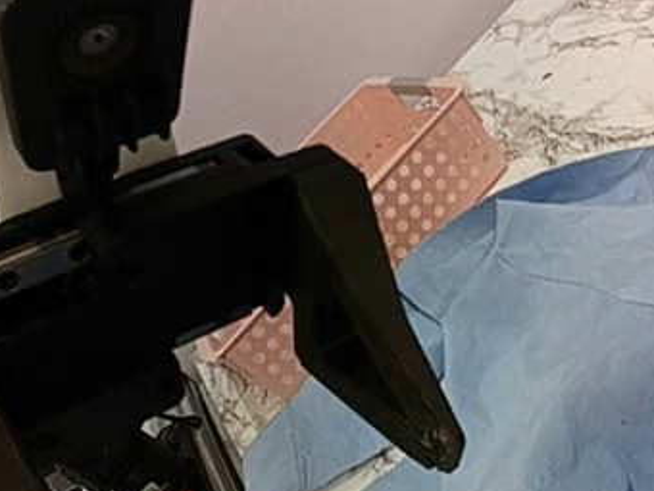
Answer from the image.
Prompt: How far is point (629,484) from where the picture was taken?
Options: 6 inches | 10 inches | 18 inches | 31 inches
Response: 10 inches

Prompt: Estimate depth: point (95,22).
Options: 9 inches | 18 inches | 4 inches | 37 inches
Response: 4 inches

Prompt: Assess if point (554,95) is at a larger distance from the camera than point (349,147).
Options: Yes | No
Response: No

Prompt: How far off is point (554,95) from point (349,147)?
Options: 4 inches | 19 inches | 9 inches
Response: 9 inches

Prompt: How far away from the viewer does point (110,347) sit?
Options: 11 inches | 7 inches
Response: 7 inches

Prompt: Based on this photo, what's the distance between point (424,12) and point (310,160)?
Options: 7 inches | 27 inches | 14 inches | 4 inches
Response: 27 inches

